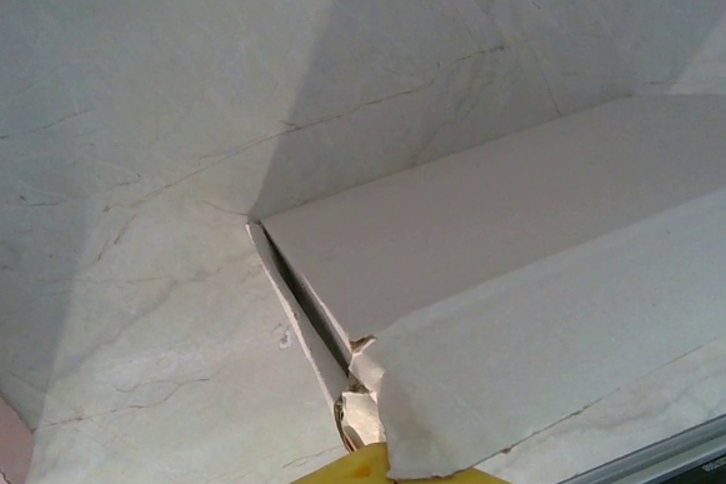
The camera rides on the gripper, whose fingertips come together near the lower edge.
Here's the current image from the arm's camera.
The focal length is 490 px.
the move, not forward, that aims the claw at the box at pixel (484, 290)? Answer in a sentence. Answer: The move is 17 millimetres to the right and 29 millimetres up.
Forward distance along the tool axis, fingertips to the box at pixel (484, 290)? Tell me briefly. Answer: 19 millimetres more.
